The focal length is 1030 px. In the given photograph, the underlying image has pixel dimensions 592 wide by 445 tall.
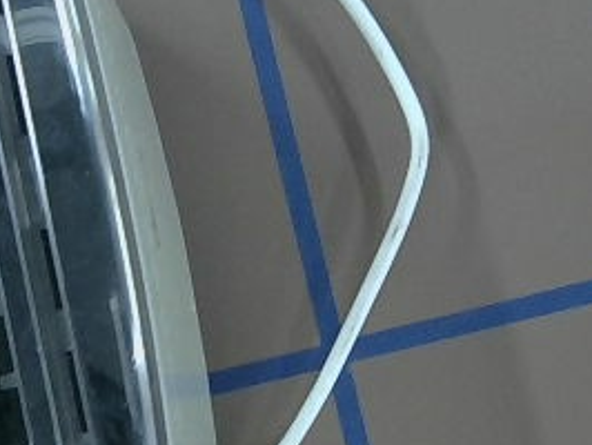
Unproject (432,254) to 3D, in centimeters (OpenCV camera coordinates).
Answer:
(6.0, 1.4, 45.6)

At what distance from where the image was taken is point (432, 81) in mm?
470

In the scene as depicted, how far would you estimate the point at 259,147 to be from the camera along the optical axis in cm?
46.5

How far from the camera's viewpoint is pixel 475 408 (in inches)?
17.78

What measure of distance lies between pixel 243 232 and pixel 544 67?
0.506 feet

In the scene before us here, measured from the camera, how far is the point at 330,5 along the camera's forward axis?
0.475 meters

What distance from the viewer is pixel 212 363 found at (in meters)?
0.448

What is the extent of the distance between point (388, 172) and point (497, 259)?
62 mm

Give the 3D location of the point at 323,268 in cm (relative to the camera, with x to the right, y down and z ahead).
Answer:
(1.2, 2.0, 45.5)

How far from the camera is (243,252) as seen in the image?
1.501ft

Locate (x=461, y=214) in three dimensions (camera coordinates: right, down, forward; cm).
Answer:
(7.4, -0.3, 46.0)

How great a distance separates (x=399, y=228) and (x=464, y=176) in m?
0.039

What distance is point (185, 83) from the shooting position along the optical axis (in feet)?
1.540

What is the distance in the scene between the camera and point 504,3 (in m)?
0.478

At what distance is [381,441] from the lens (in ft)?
1.451

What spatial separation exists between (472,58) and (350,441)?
0.180 m

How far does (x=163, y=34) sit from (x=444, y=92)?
0.421 ft

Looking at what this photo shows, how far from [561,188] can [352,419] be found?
13.9 centimetres
